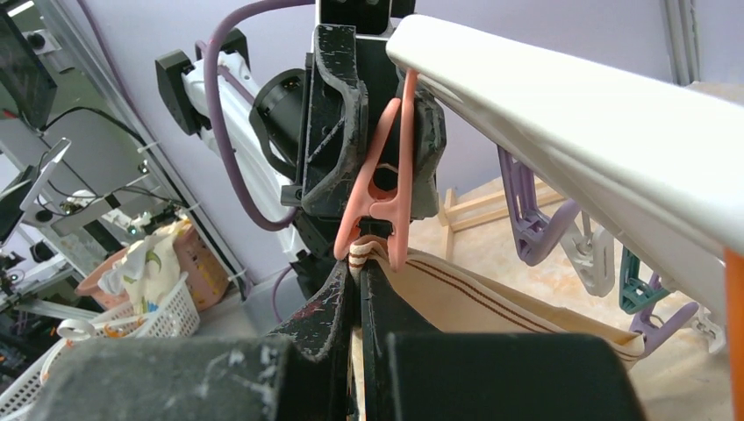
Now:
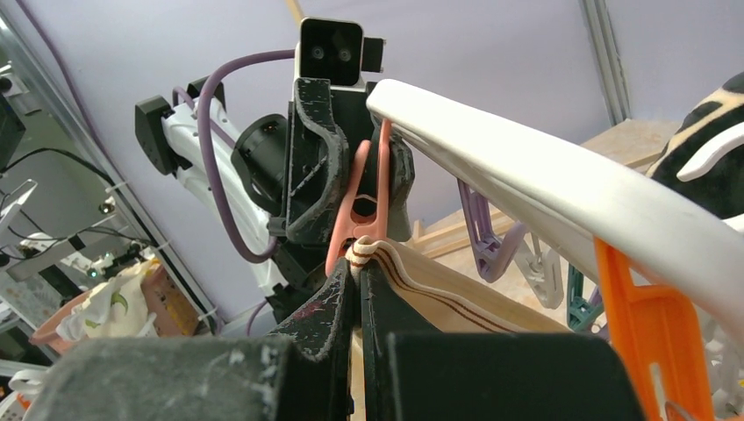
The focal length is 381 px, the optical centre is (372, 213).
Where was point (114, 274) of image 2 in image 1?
[150, 232]
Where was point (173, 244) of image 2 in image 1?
[203, 205]
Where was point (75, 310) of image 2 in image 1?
[116, 266]
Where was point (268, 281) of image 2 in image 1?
[292, 246]
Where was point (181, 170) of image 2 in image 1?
[204, 130]
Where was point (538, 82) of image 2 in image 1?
[592, 38]
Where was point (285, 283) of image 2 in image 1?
[308, 251]
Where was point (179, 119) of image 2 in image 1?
[200, 75]
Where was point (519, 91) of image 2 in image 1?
[570, 49]
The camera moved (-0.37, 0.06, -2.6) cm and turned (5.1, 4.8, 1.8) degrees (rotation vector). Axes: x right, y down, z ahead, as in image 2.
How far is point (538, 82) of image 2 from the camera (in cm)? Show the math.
Match in image 1: (592, 38)
Lens distortion: small
Without the rotation = (592, 38) rotated by (-5.1, -4.8, -1.8) degrees = (540, 78)
Disparity in y = 78 - 82 = -4 px, too small to triangulate
Depth by eye ~ 82.2 cm
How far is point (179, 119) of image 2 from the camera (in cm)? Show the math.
Match in image 1: (200, 75)
Lens distortion: small
Without the rotation = (200, 75) rotated by (-5.1, -4.8, -1.8) degrees = (162, 113)
Disparity in x = 162 - 179 = -17 px
Pixels from centre = 162 - 372 = -210 px
Depth = (focal length * move right - pixels from centre * move ahead) / disparity = (381 * (-0.37) - (-210) * (-2.6)) / (-17) = (-140.97 - 546) / (-17) = -686.97 / (-17) = 40.4 cm
